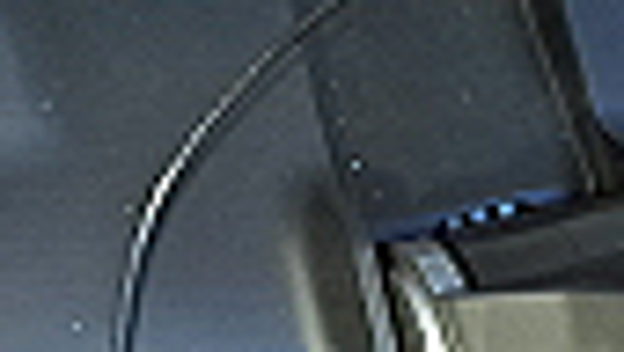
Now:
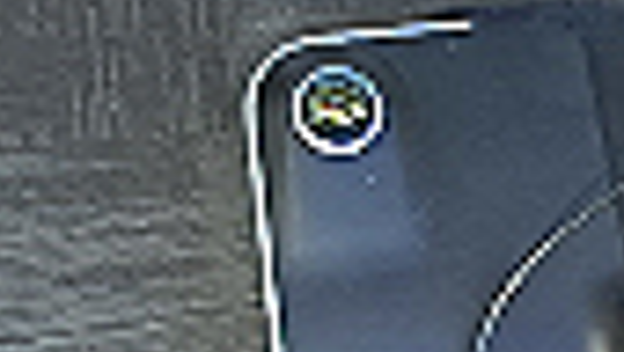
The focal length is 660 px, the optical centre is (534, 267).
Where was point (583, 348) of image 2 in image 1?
[275, 255]
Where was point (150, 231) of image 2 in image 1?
out of view
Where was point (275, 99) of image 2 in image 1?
out of view
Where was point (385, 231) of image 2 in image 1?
out of view
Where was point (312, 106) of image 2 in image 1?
out of view
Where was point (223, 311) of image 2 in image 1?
out of view
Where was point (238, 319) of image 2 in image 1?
out of view
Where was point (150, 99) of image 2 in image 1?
out of view
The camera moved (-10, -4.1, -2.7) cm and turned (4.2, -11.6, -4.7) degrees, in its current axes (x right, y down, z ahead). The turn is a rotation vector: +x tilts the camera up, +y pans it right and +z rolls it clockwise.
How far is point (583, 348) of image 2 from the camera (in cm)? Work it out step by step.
Match in image 1: (275, 255)
Lens distortion: small
With the camera's turn undone = (275, 255) rotated by (-4.2, 11.6, 4.7) degrees = (419, 288)
Shift in x = 419 − 583 = -164 px
Pixels from centre = 419 − 534 = -115 px
Depth = (focal length × move right − pixels from centre × move ahead) ÷ shift = (660 × (-10) − (-115) × (-2.7)) ÷ (-164) = (-6600 − 310.5) ÷ (-164) = -6910.5 ÷ (-164) = 42.1 cm
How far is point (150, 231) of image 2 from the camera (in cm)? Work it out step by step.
Match in image 1: out of view, so can't triangulate
Estimated depth ≈ 62.8 cm
